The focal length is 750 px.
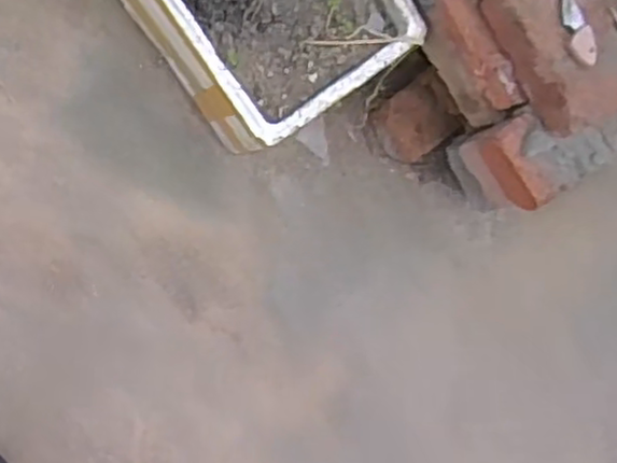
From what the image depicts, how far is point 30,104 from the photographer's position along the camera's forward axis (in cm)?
98.7

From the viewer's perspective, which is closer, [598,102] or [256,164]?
[598,102]

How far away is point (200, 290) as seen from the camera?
1.089 m

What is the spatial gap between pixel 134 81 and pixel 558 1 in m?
0.540

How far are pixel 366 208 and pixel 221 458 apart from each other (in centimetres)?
43.2

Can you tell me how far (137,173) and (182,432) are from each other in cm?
38.3

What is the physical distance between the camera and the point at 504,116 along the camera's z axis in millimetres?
1049

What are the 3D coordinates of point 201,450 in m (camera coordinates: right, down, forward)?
(-0.160, 0.322, 1.106)

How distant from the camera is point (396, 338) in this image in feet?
3.953

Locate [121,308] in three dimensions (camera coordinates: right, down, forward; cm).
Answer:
(-26.9, 11.1, 104.9)

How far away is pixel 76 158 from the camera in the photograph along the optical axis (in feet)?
3.354

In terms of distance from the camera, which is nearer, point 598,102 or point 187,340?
point 598,102

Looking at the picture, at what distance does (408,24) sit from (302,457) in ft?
2.103

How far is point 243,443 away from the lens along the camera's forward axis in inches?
44.58

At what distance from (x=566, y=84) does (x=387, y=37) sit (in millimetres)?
213

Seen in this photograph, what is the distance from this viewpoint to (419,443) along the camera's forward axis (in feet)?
4.028

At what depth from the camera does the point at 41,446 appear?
3.296 ft

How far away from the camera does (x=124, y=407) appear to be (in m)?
1.056

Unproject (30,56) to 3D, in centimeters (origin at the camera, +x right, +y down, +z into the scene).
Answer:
(-38.1, -24.1, 97.7)

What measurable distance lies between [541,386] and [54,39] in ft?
2.984
